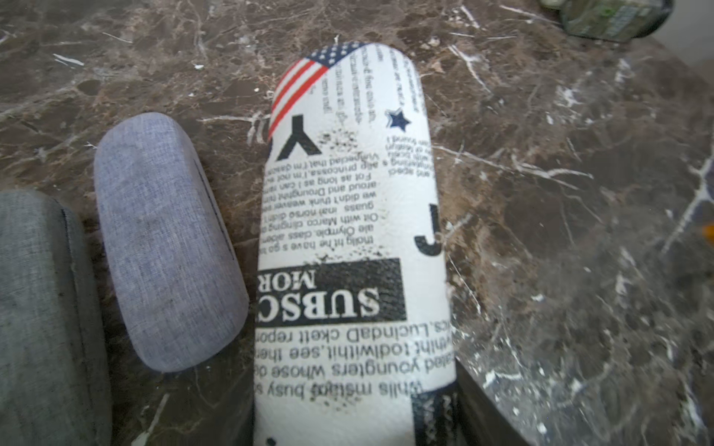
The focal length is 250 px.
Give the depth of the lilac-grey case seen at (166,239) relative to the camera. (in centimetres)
14cm.

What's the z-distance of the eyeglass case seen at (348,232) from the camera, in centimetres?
7cm.

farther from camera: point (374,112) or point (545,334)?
Point (545,334).

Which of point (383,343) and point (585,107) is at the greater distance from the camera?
Point (585,107).

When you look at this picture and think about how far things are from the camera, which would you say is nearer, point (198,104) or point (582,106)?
Point (198,104).

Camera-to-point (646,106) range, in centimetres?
29cm.

